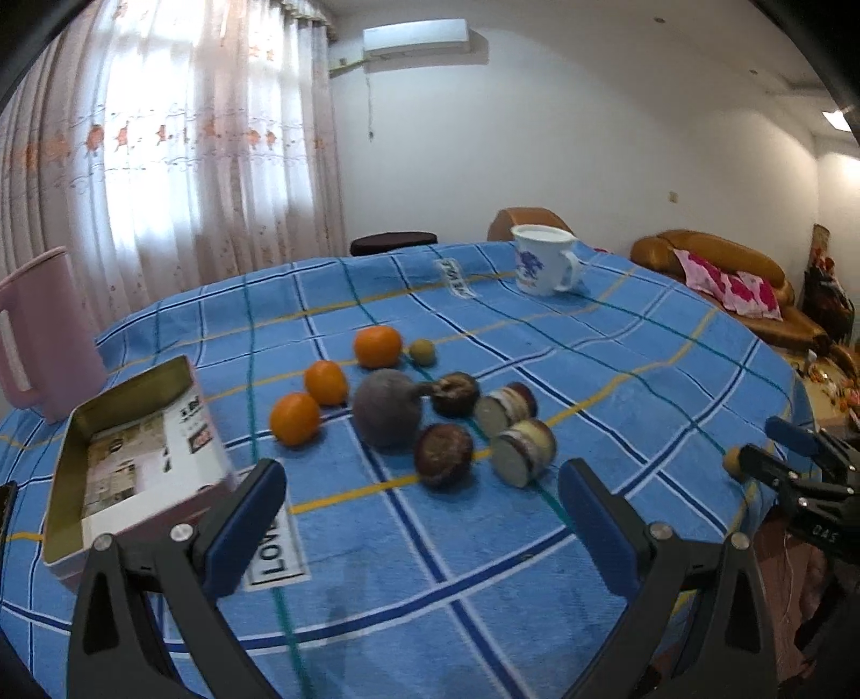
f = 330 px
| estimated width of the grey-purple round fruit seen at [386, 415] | 4.7 cm |
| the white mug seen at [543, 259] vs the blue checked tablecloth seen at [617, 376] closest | the blue checked tablecloth |
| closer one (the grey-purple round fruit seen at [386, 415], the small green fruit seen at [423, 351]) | the grey-purple round fruit |
